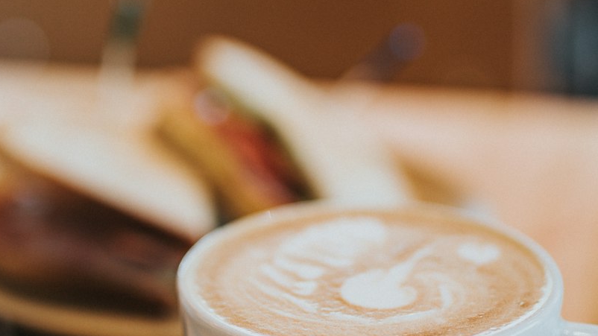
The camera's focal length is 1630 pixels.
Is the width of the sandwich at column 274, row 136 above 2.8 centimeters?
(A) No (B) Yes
(B) Yes
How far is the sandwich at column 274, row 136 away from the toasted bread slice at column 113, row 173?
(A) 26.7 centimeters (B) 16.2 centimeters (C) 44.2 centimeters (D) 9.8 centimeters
(D) 9.8 centimeters
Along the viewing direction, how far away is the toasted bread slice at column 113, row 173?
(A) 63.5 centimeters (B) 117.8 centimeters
(A) 63.5 centimeters
